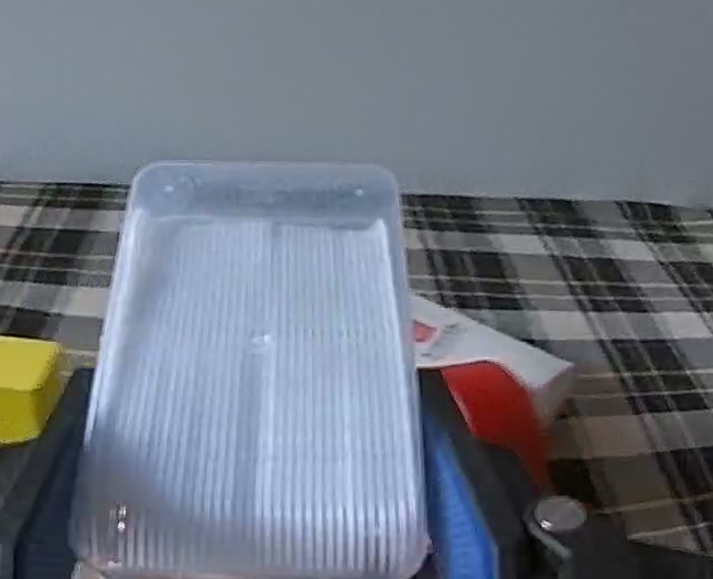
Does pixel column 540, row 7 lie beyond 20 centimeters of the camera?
Yes.

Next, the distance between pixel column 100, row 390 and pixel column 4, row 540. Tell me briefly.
Just about 3.5 centimeters.

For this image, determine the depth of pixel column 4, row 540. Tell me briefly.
Somewhere near 6.8 centimeters.

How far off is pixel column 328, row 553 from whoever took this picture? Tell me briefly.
9.2 centimeters.

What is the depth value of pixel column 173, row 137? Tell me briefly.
Depth: 36.0 centimeters.

